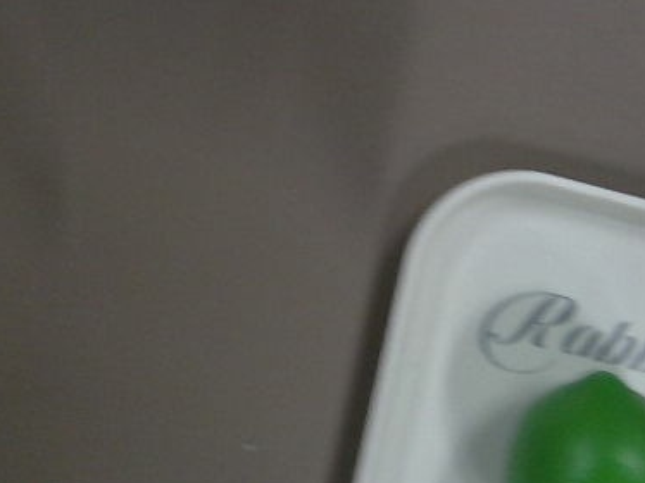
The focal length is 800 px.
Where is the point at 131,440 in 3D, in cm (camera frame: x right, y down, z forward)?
(-6.6, 6.9, 28.4)

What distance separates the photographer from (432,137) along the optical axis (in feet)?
0.848

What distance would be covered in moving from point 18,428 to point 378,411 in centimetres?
12.5

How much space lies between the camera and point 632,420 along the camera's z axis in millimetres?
246

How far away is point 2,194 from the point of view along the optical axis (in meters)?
0.268

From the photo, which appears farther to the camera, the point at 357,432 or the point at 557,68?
the point at 357,432

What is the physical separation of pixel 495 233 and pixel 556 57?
0.060 m

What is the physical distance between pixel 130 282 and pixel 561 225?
145mm

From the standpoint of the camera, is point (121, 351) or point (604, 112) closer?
point (604, 112)

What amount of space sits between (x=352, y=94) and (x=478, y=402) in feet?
0.371

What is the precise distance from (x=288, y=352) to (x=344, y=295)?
0.028 metres

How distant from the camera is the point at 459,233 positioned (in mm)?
263

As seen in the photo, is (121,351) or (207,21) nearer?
(207,21)

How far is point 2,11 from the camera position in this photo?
10.06 inches

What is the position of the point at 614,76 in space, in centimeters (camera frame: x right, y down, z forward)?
(9.4, -5.3, 25.2)

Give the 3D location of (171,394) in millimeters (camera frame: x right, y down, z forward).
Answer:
(-52, 52, 280)

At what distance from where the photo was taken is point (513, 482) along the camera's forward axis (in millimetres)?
257

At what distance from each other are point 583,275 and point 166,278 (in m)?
0.139

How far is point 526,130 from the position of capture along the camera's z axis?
0.842 ft

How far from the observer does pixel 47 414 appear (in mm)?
284

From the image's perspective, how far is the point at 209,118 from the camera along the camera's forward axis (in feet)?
0.853
